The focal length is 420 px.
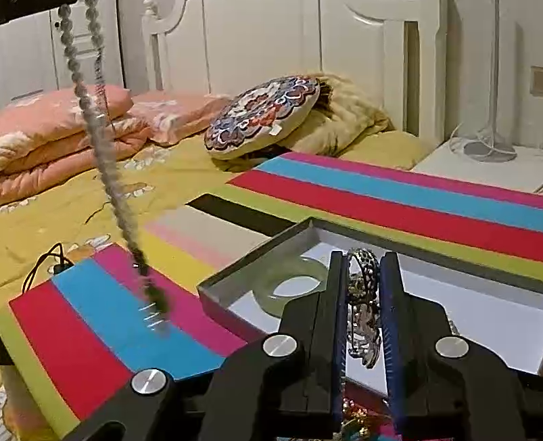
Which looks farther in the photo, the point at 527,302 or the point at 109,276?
the point at 109,276

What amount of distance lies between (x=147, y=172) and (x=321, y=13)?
79.2 centimetres

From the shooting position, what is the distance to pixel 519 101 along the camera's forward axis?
1.029 metres

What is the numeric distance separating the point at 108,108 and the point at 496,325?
1.417m

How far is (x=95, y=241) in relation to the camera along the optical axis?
34.98 inches

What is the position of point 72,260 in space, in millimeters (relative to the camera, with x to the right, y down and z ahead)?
(-420, 92, 805)

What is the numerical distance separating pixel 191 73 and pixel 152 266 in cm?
163.4

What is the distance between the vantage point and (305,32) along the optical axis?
138.9cm

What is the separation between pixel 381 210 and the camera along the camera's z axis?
54.8 centimetres

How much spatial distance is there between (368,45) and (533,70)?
0.542 metres

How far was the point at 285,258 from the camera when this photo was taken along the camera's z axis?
1.513 feet

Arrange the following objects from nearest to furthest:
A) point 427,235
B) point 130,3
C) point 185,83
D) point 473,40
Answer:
point 427,235 < point 473,40 < point 185,83 < point 130,3

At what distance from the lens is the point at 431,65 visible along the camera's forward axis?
111.8 cm

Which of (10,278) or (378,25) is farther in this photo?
(378,25)

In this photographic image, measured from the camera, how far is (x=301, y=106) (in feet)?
3.694

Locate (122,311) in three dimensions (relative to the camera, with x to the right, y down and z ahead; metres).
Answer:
(-0.161, 0.099, 0.422)

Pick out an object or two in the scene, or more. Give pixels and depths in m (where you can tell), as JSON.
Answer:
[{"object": "yellow bed", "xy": [37, 218], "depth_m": 1.051}, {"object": "open white box", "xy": [490, 312], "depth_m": 0.334}, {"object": "pale green jade bangle", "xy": [287, 285]}, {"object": "white nightstand", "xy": [524, 164], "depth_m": 0.955}]

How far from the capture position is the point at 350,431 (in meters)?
0.256
